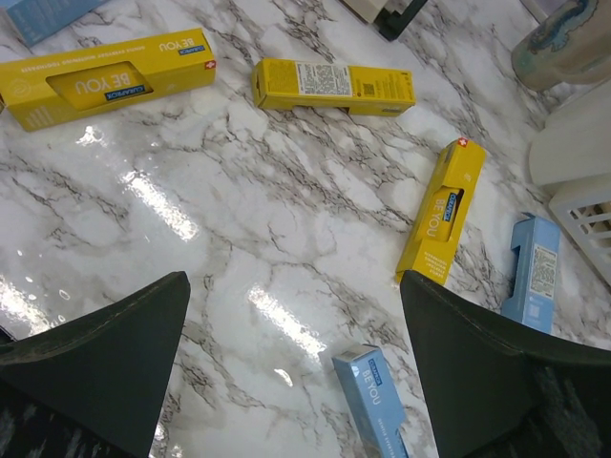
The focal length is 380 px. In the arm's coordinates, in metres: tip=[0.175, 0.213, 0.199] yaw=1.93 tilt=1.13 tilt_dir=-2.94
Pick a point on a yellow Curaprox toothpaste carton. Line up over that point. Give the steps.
Yellow Curaprox toothpaste carton: pixel (48, 91)
Spot straight below the gripper: (231, 303)
Gap right in the image ≈ -0.145 m
Gap up in the image ≈ 0.148 m
Image right, in the arm's axes = (cos(yaw), sin(yaw)) = (cos(1.93), sin(1.93)) = (-0.352, 0.936)
Image up, in the arm's axes = (-sin(yaw), cos(yaw)) = (-0.936, -0.352)
Move = gap right × image right + gap up × image up = -0.145 × (-0.352, 0.936) + 0.148 × (-0.936, -0.352) = (-0.087, -0.188) m
New position = tip + move = (0.175, 0.213) + (-0.087, -0.188) = (0.088, 0.025) m
Length of the move = √((-0.087)² + (-0.188)²) = 0.207 m
Already lined up (within 0.02 m)? 0.207 ≥ 0.02, so no
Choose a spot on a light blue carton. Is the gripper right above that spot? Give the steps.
Light blue carton: pixel (376, 407)
Spot straight below the gripper: (231, 303)
Gap right in the image ≈ 0.116 m
Gap up in the image ≈ -0.085 m
Image right, in the arm's axes = (cos(yaw), sin(yaw)) = (cos(1.93), sin(1.93)) = (-0.352, 0.936)
Image up, in the arm's axes = (-sin(yaw), cos(yaw)) = (-0.936, -0.352)
Move = gap right × image right + gap up × image up = 0.116 × (-0.352, 0.936) + (-0.085) × (-0.936, -0.352) = (0.039, 0.138) m
New position = tip + move = (0.175, 0.213) + (0.039, 0.138) = (0.214, 0.351) m
Length of the move = √(0.039² + 0.138²) = 0.143 m
Lined up (within 0.02 m)? 0.143 ≥ 0.02, so no
